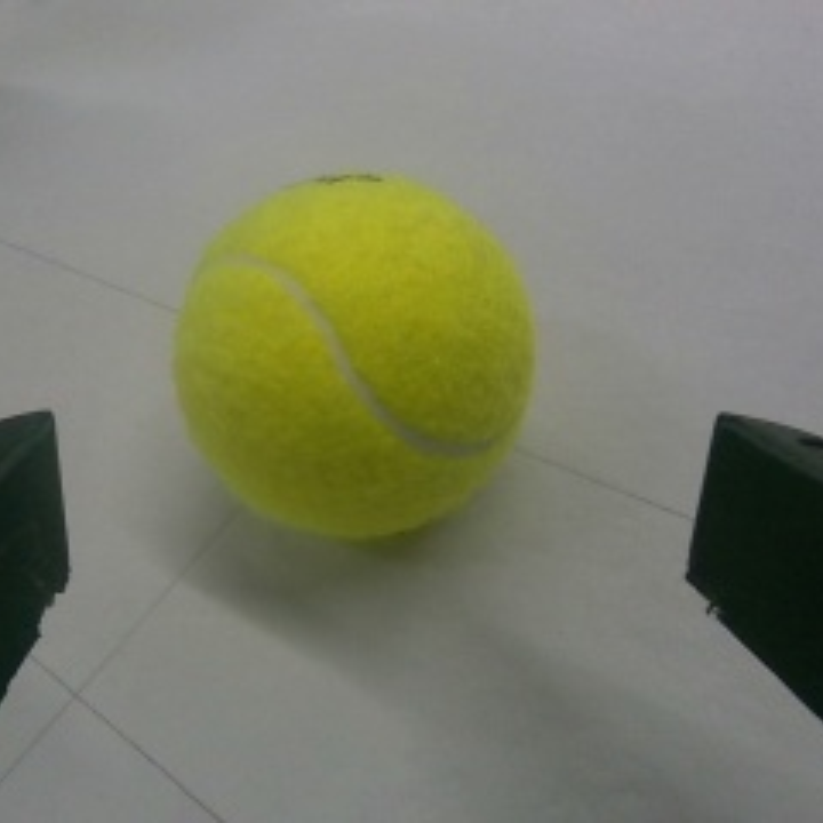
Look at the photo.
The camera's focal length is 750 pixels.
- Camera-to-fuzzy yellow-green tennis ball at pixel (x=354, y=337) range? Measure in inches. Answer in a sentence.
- Relative to the camera, the fuzzy yellow-green tennis ball at pixel (x=354, y=337) sits at a depth of 4.4 inches.
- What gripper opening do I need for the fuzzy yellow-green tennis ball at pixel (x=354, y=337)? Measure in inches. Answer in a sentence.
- Measured across, the fuzzy yellow-green tennis ball at pixel (x=354, y=337) comes to 2.3 inches.
